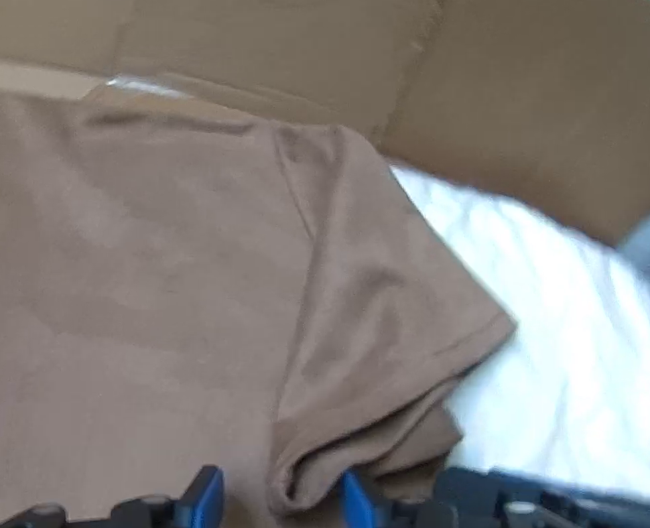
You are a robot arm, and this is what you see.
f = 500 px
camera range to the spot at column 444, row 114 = 36.2 centimeters.
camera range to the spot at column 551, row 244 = 33.4 centimeters.
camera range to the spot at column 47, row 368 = 16.6 centimeters.
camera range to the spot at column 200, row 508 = 9.9 centimeters.
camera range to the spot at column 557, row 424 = 24.0 centimeters.
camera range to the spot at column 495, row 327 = 23.9 centimeters.
